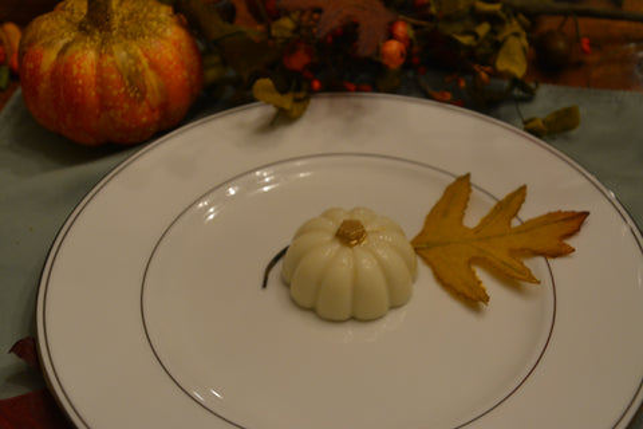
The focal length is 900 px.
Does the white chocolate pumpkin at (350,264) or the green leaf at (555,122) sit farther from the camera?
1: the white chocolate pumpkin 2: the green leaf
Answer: 2
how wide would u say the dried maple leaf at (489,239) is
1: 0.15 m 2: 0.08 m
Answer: 2
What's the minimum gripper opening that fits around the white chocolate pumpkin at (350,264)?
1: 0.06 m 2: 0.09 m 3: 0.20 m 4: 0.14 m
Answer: 1
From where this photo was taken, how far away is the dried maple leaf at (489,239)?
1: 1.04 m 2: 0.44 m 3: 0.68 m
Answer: 2
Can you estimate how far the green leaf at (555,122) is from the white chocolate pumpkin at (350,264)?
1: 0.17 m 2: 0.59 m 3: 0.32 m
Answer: 1
